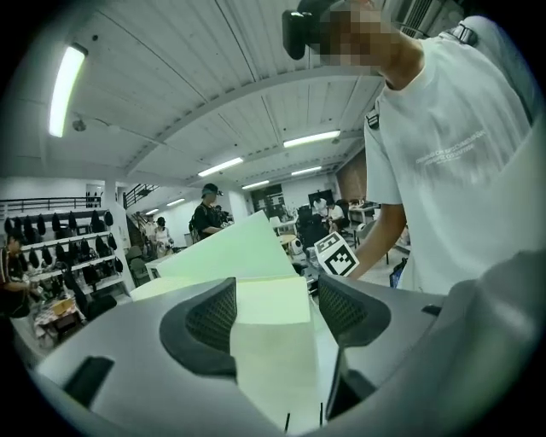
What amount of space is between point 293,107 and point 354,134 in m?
2.11

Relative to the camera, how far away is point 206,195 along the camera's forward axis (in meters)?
1.59

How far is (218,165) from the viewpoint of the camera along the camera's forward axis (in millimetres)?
2723

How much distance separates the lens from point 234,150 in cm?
295.8

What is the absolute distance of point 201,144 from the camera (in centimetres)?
232.1

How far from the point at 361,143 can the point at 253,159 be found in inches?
128.47

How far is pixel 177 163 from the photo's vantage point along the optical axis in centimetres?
268.9

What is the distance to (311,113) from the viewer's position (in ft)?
6.80

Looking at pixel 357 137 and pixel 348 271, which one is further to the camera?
pixel 357 137

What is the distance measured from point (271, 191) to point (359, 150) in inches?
130.82

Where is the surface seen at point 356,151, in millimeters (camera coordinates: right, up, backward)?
(2702, 2079, -3599)

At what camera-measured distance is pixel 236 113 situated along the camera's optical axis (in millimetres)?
1750

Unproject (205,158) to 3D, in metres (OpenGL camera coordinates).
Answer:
(-1.769, 1.432, -2.913)

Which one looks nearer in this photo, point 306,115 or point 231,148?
point 306,115

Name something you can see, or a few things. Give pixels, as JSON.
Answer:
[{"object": "yellow slab", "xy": [269, 376]}]

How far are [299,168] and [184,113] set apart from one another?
3939 mm

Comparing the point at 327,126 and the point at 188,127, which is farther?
the point at 327,126

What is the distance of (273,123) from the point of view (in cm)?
223.2
